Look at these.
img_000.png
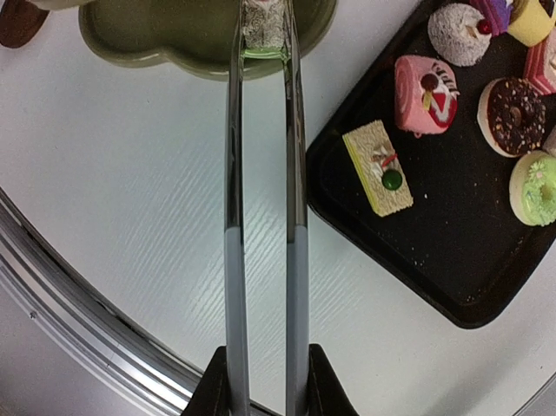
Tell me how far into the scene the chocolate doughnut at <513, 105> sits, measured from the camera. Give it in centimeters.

Approximately 18.0 centimetres.

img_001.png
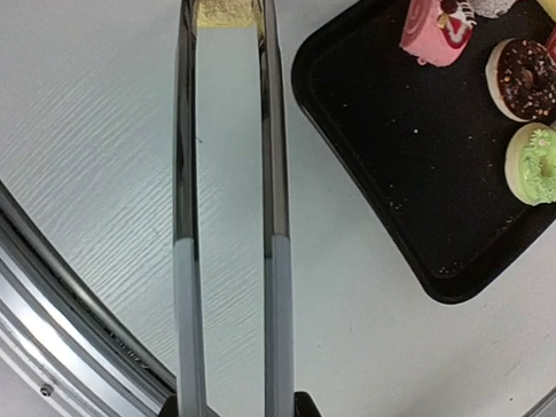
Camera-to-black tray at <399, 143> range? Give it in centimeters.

Approximately 28.8 centimetres.

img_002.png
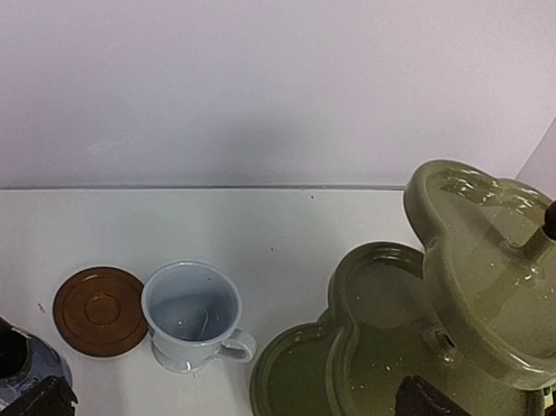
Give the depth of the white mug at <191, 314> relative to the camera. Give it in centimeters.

Approximately 36.7 centimetres.

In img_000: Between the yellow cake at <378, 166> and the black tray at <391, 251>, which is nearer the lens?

The yellow cake.

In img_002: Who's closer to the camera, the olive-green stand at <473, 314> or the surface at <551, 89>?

The olive-green stand at <473, 314>.

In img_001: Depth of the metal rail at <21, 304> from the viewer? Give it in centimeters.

Approximately 26.9 centimetres.

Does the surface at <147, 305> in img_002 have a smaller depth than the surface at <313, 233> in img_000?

Nope.

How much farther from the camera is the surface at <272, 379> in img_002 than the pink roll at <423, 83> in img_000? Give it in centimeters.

20.7 centimetres.

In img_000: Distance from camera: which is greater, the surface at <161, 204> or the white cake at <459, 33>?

The surface at <161, 204>.

